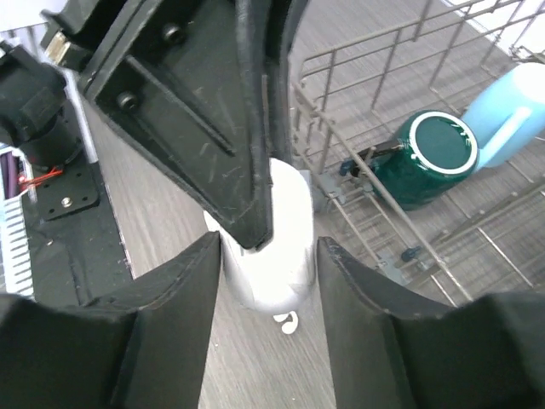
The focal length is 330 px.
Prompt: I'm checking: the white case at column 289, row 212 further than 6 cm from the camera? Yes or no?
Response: yes

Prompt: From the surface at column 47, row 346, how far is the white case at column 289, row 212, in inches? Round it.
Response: roughly 4 in

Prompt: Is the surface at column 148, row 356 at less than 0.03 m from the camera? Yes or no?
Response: no

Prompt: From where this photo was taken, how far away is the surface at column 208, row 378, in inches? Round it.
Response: The depth is 13 in.

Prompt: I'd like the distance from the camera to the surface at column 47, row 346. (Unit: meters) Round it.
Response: Roughly 0.04 m from the viewpoint.

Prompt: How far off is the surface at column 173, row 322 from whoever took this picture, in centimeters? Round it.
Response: Maybe 8 cm.

